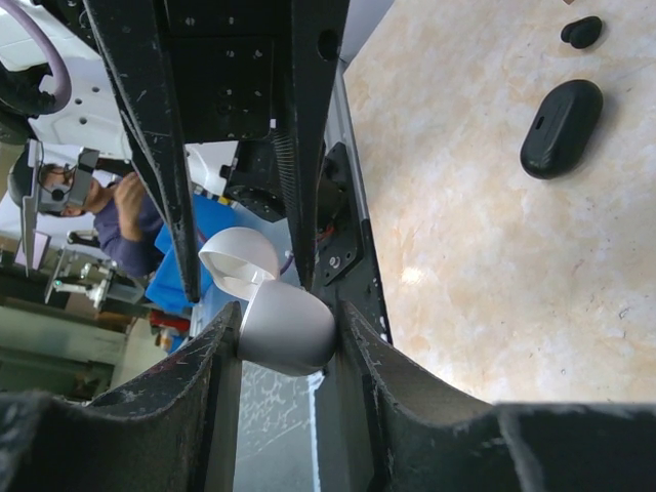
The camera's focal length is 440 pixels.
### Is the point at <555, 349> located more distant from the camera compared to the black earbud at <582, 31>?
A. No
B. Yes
A

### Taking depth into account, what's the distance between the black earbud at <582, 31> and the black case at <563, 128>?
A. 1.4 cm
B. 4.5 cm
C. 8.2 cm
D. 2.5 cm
C

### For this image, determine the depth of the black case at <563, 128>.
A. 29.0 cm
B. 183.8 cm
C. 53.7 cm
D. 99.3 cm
A

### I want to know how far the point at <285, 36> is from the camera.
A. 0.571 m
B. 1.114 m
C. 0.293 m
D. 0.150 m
D

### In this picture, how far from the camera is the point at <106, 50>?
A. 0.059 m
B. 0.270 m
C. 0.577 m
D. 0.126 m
D

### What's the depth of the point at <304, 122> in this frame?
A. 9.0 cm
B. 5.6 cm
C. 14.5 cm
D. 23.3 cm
C

